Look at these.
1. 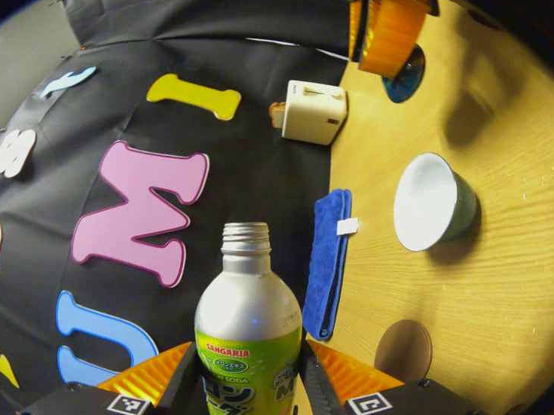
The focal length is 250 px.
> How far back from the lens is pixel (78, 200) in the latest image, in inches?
17.1 inches
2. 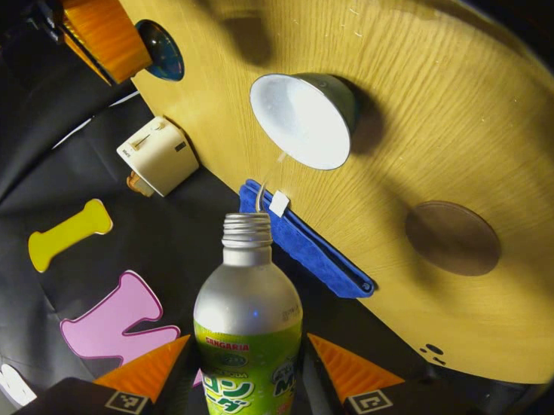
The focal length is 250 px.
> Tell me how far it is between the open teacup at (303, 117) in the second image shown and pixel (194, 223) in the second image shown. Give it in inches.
20.8 inches
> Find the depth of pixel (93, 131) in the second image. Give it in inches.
17.8 inches
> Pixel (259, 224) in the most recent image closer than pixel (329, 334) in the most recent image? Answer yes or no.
yes
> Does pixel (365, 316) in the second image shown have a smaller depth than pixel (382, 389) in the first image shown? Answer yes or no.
no
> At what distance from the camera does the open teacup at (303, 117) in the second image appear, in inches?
4.3 inches
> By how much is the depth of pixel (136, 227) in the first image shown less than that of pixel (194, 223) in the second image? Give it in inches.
5.3 inches
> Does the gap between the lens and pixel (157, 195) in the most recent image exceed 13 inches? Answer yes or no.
yes
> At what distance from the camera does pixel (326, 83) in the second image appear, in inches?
3.5 inches
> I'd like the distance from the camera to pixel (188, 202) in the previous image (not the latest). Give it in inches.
20.2 inches
